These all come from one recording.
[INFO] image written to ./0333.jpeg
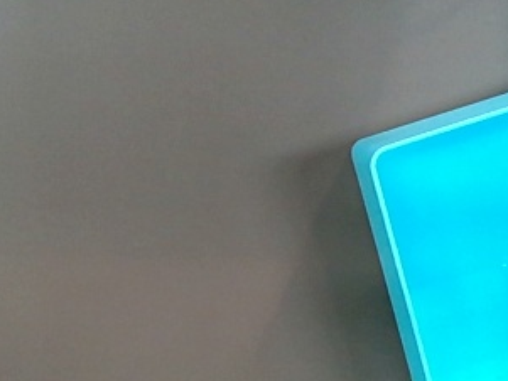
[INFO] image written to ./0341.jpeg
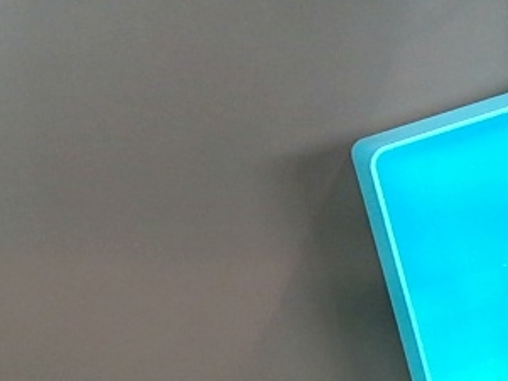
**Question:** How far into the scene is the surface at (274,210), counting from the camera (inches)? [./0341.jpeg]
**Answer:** Maybe 23.6 in.

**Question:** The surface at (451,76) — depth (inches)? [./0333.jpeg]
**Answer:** Close to 23.4 in.

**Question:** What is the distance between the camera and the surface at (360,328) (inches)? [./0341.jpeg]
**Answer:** Close to 24.9 in.

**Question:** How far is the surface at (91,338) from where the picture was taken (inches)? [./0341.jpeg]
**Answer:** Its depth is about 23.8 in.

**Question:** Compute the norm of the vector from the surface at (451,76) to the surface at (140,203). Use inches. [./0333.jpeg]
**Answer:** Around 11.7 in.

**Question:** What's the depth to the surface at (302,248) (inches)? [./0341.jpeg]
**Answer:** Looks like 24.0 in.

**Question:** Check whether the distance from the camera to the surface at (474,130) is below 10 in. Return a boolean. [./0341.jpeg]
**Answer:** false

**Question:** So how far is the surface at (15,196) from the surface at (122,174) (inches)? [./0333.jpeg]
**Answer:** They're about 3.9 in apart.

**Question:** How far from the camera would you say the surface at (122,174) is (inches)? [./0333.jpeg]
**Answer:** About 22.8 in from the camera.

